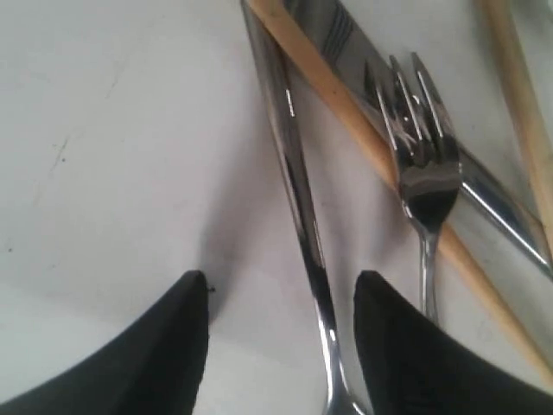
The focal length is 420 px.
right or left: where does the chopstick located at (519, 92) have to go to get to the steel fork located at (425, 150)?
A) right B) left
B
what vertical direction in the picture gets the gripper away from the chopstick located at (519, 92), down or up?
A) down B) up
A
